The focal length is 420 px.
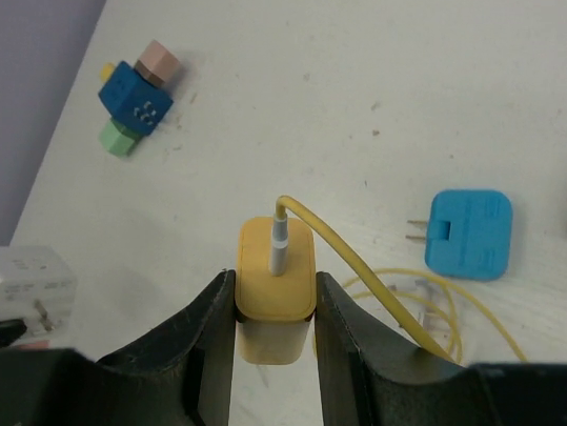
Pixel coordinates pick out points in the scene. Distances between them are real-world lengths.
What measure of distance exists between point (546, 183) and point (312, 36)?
0.898 feet

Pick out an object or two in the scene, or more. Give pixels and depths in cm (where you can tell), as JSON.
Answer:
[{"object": "yellow plug", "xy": [275, 279], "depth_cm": 13.8}, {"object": "yellow cable", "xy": [352, 256]}, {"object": "blue plug", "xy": [469, 234], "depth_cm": 29.7}]

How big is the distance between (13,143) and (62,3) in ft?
0.801

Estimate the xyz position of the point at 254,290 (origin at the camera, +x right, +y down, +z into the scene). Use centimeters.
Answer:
(-1.0, 2.6, 13.5)

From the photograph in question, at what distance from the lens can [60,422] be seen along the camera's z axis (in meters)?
0.033

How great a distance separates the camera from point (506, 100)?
1.065ft

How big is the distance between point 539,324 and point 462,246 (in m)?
0.071

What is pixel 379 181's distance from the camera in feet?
1.190

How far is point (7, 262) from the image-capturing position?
31.2cm

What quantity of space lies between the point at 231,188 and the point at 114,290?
0.681ft

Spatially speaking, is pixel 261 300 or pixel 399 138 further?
pixel 399 138

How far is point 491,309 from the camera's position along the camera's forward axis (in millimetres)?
291

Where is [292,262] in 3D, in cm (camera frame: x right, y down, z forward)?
(0.3, 1.7, 14.3)

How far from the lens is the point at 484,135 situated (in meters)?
0.326

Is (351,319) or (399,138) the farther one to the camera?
(399,138)

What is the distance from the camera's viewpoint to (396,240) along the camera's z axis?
0.341m

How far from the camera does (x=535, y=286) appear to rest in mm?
281

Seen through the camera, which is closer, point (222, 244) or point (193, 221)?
point (222, 244)
